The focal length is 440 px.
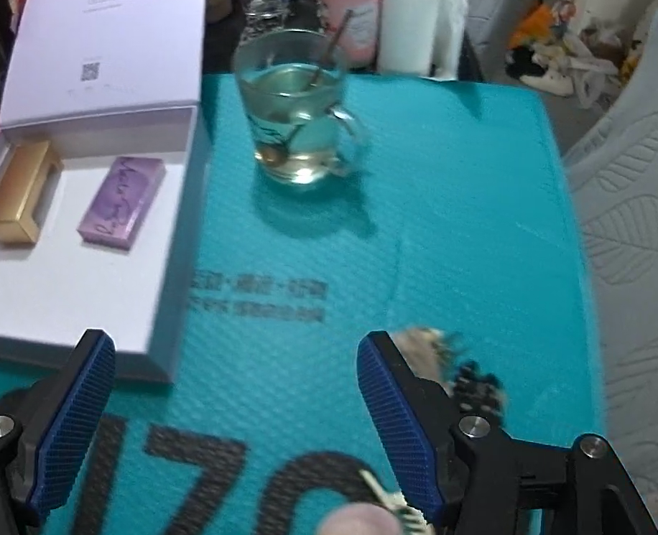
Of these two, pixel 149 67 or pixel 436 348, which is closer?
pixel 436 348

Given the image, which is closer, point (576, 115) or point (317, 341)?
point (317, 341)

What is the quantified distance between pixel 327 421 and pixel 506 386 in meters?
0.13

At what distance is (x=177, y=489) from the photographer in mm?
252

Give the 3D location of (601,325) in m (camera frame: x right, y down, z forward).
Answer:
(0.267, 0.062, 0.368)

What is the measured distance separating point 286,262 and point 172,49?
0.712 feet

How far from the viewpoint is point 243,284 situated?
1.073 ft

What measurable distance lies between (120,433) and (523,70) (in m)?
1.87

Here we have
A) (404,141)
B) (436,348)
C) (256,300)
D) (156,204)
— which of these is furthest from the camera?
(404,141)

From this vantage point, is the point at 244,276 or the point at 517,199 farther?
the point at 517,199

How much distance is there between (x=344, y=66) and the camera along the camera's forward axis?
0.30 meters

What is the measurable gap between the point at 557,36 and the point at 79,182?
1972 millimetres

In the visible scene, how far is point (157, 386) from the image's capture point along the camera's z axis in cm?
28.5

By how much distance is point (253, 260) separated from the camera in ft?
1.11

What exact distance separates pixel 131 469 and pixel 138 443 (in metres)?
0.02

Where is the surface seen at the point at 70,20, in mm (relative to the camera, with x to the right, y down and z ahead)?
(-254, -251, 340)

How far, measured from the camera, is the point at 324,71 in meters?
0.32

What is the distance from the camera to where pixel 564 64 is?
5.039 ft

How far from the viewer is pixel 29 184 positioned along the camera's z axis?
32.1cm

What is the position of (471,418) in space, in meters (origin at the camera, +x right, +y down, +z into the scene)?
(0.030, 0.031, 0.085)

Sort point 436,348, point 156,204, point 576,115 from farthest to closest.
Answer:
1. point 576,115
2. point 156,204
3. point 436,348

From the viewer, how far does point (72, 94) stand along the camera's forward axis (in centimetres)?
33.8

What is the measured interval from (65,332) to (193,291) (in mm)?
109
